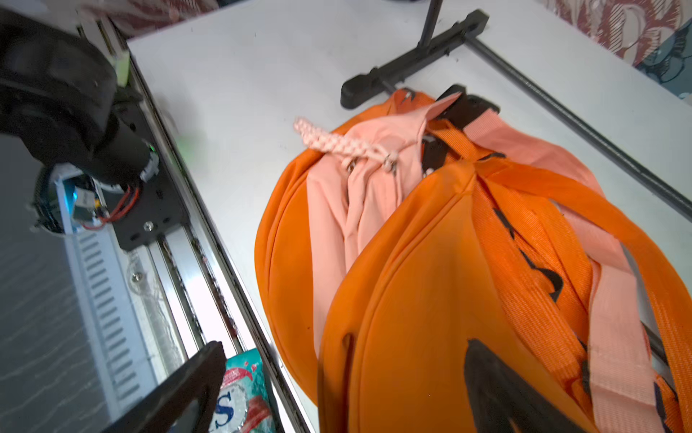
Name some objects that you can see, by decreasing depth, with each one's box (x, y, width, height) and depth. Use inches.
1. black metal stand: [341, 0, 148, 109], 13.7 in
2. teal snack packet: [208, 349, 68, 84], 8.0 in
3. orange backpack: [255, 121, 437, 311], 3.2 in

